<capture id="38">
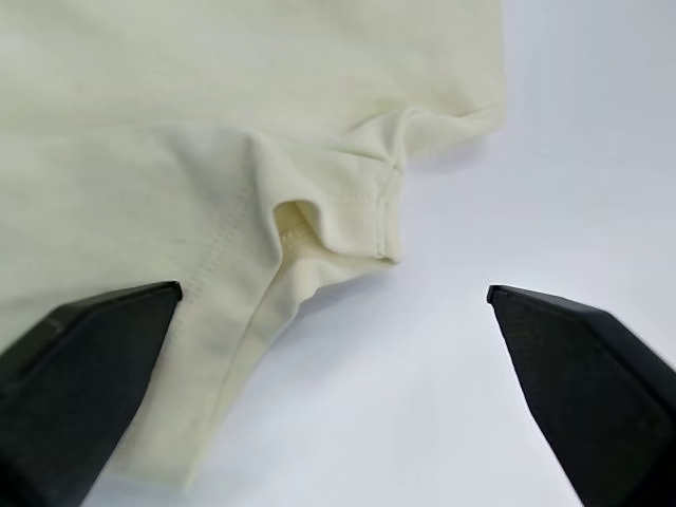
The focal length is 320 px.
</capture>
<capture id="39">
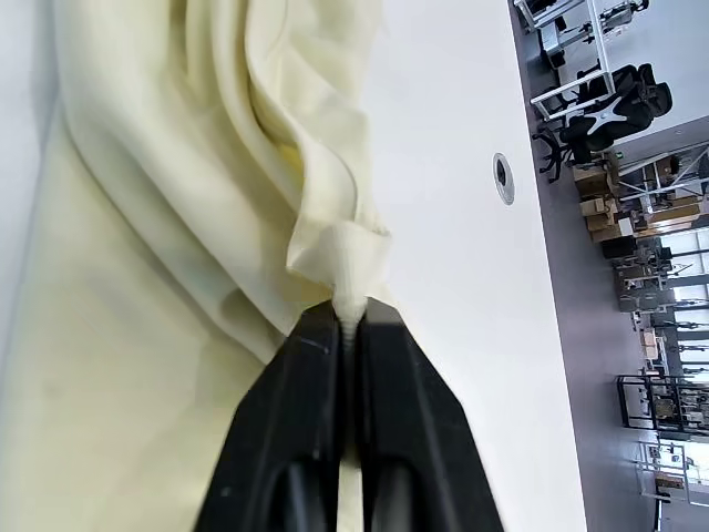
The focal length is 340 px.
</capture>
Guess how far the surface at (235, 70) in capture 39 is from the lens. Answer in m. 0.121 meters
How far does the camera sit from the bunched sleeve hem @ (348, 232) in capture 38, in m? 0.104 meters
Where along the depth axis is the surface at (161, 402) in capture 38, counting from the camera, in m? 0.091 meters
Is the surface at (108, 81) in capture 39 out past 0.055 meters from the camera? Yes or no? yes
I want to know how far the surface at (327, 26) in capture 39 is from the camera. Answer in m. 0.170 meters
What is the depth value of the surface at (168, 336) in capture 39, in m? 0.108 meters
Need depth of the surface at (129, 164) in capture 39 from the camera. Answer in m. 0.104 meters
